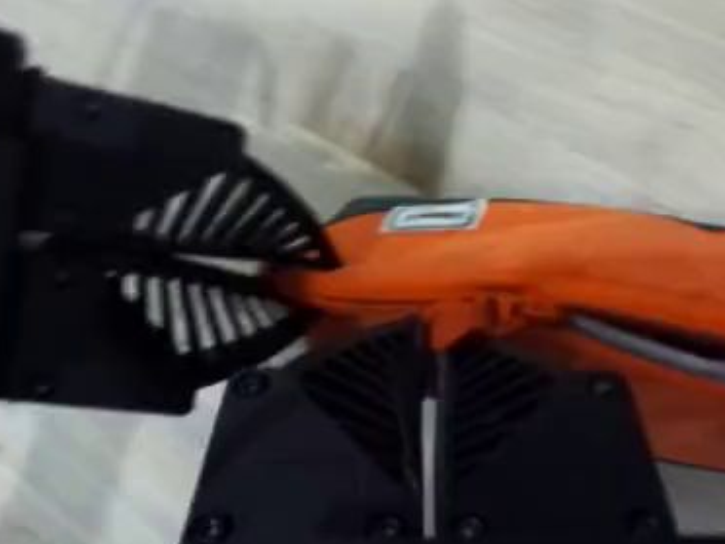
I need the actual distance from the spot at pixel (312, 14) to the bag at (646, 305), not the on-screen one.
22.1 centimeters
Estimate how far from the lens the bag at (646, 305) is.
19.1 centimeters
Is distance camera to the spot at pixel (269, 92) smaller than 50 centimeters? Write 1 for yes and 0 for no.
1
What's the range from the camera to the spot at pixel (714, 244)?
20.6 centimeters
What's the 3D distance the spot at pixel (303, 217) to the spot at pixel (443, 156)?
10.7 centimeters
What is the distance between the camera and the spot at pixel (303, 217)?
22.6 centimeters
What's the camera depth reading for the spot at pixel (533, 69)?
30.0 centimeters
